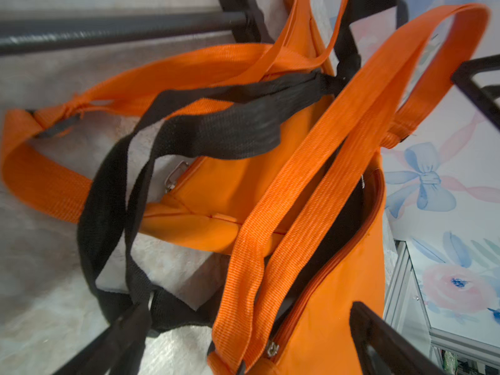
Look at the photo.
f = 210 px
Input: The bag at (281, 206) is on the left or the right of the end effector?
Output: Right
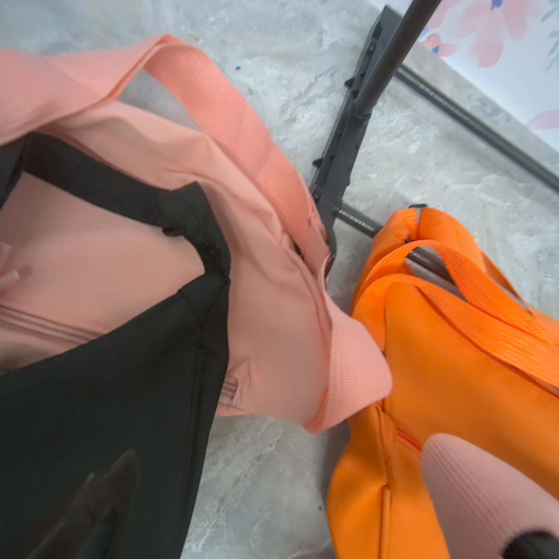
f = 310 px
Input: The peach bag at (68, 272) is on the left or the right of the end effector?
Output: Left
